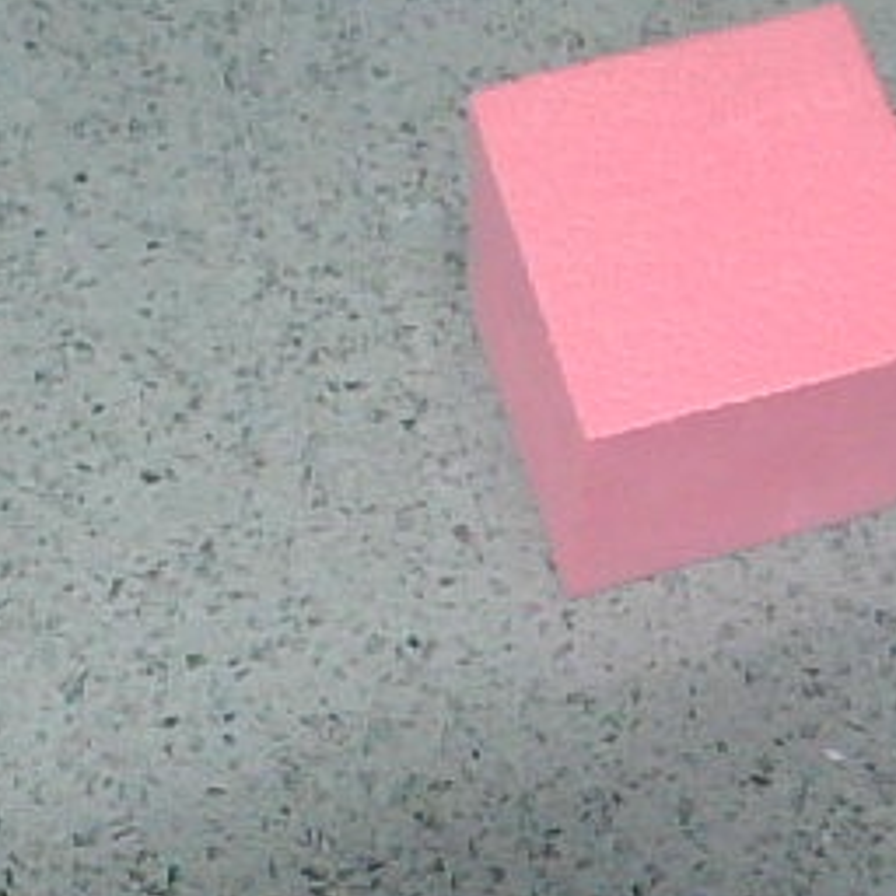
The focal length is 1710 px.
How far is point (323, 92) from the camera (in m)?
0.317
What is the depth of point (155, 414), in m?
0.294
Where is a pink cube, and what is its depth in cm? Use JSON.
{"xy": [729, 316], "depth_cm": 23.8}
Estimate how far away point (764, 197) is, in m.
0.245
